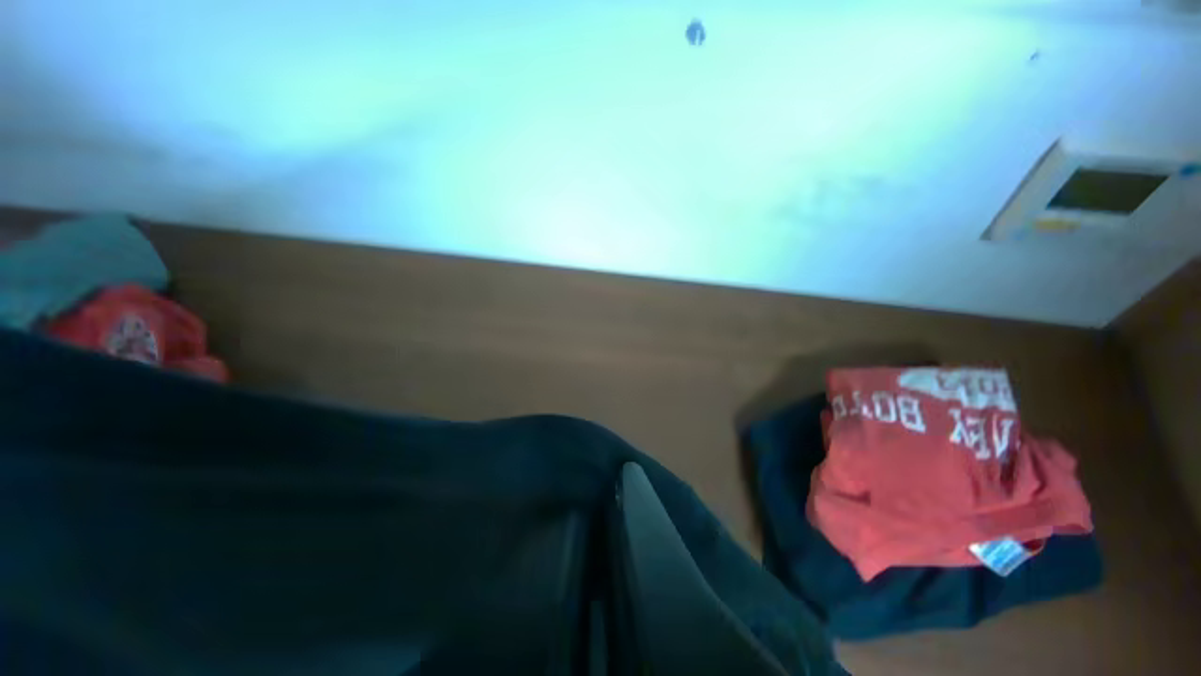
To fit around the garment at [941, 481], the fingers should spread 218 mm.
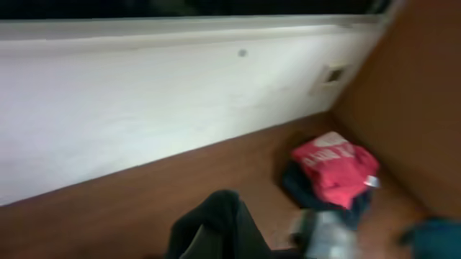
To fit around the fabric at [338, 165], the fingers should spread 200 mm.
